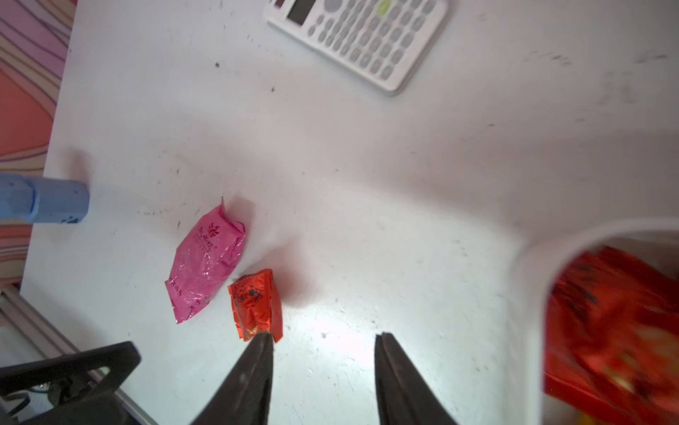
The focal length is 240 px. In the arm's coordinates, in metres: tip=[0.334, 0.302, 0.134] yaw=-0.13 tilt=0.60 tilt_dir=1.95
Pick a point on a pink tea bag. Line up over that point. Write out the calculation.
Pink tea bag: at (205, 262)
Spot straight below the gripper: (377, 280)
Offset right in the picture ≈ -0.167 m
Offset up in the picture ≈ 0.010 m
Picture right, in the arm's axes = (cos(yaw), sin(yaw)) = (cos(-0.13), sin(-0.13)) = (0.992, -0.130)
Picture up, in the arm's axes = (-sin(yaw), cos(yaw)) = (0.130, 0.992)
Move = offset right × picture right + offset up × picture up = -0.167 × (0.992, -0.130) + 0.010 × (0.130, 0.992) = (-0.164, 0.032) m
New position = tip + move = (0.334, 0.302) + (-0.164, 0.032) = (0.170, 0.334) m
Length of the move = √((-0.164)² + 0.032²) = 0.167 m
Already lined up (within 0.02 m)? 0.167 ≥ 0.02, so no
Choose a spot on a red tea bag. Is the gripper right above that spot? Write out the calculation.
Red tea bag: at (257, 301)
Spot straight below the gripper: (377, 280)
Offset right in the picture ≈ -0.098 m
Offset up in the picture ≈ -0.016 m
Picture right, in the arm's axes = (cos(yaw), sin(yaw)) = (cos(-0.13), sin(-0.13)) = (0.992, -0.130)
Picture up, in the arm's axes = (-sin(yaw), cos(yaw)) = (0.130, 0.992)
Move = offset right × picture right + offset up × picture up = -0.098 × (0.992, -0.130) + (-0.016) × (0.130, 0.992) = (-0.099, -0.003) m
New position = tip + move = (0.334, 0.302) + (-0.099, -0.003) = (0.235, 0.299) m
Length of the move = √((-0.099)² + (-0.003)²) = 0.099 m
Lined up (within 0.02 m)? 0.099 ≥ 0.02, so no
